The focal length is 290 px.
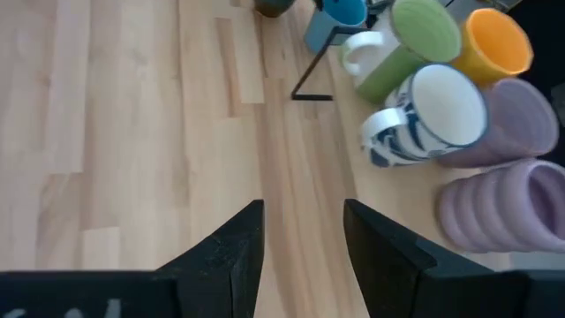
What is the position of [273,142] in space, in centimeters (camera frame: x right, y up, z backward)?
(-1.2, 3.1, -48.2)

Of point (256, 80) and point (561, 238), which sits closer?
point (561, 238)

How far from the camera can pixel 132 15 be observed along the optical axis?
0.483m

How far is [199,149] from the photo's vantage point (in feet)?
1.460

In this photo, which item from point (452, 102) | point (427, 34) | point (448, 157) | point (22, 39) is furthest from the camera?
point (22, 39)

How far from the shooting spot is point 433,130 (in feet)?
0.810

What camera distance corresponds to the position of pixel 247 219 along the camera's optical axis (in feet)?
0.281

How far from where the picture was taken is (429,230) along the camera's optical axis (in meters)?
0.342

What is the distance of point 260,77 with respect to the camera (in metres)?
0.513

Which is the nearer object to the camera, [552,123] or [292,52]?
[552,123]

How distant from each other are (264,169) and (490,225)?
301mm

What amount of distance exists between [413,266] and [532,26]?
2535mm

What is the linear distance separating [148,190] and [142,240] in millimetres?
69

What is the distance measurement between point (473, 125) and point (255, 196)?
29.8 centimetres

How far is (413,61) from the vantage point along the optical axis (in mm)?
278

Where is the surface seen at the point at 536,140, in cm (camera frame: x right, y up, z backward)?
(26.7, 2.1, -29.6)

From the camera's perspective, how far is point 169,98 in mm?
456
